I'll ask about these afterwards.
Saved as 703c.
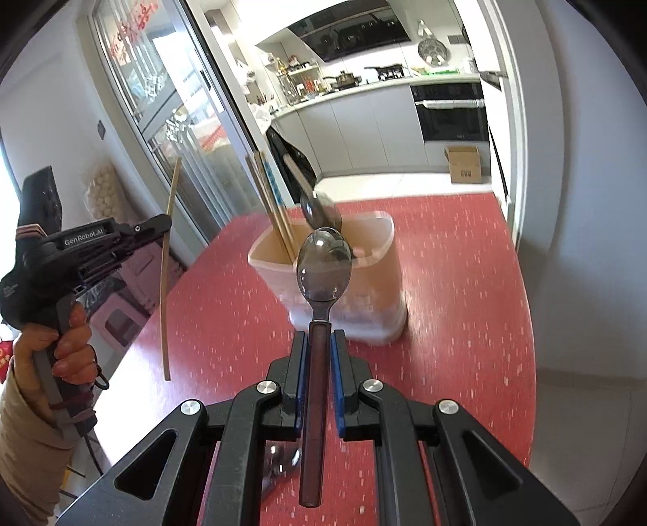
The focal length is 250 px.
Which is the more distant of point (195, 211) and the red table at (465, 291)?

Point (195, 211)

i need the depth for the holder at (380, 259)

About 20.0 cm

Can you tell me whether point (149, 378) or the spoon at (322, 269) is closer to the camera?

The spoon at (322, 269)

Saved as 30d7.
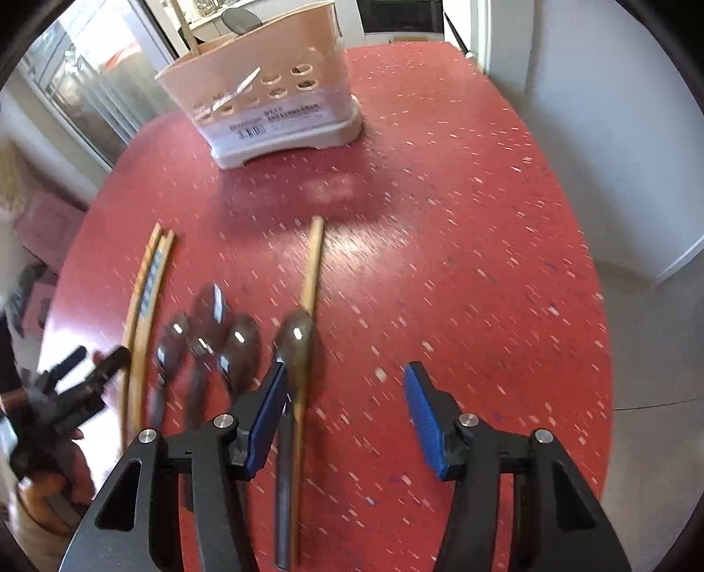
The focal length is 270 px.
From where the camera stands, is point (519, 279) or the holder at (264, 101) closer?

Point (519, 279)

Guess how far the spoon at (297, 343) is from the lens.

About 14.7 cm

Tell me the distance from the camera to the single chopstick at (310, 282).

About 16.9 cm

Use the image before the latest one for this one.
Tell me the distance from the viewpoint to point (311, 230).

About 29.0 cm

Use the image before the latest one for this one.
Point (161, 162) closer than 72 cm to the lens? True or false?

False

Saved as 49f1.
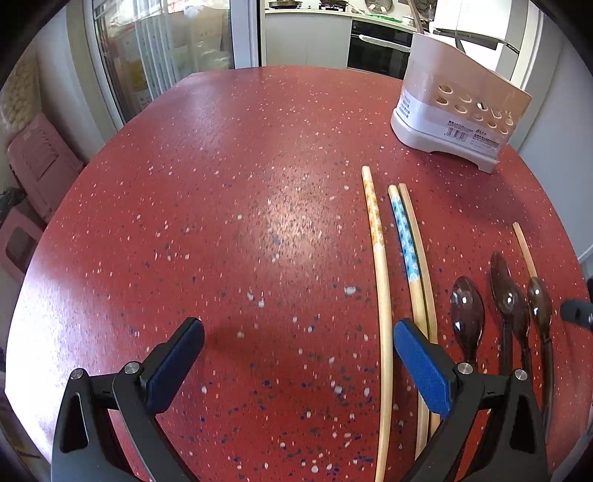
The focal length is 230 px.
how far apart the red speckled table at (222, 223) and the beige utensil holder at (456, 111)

About 24.9 cm

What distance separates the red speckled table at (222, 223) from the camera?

About 15.2 cm

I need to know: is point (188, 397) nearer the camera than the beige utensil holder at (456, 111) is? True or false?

True

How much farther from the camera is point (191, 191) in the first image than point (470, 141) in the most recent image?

83.8 cm

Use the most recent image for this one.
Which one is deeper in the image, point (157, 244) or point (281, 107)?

Point (281, 107)

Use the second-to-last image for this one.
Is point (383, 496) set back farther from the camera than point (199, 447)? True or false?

True

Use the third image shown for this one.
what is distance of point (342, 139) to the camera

About 21.1 cm

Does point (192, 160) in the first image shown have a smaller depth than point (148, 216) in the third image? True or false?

False

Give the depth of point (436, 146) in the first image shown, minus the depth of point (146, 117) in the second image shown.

98.3 cm

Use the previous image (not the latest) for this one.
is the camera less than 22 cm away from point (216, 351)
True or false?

True

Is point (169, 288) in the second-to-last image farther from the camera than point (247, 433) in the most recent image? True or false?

True

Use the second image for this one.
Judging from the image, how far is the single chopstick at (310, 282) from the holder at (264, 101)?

About 15.3 cm

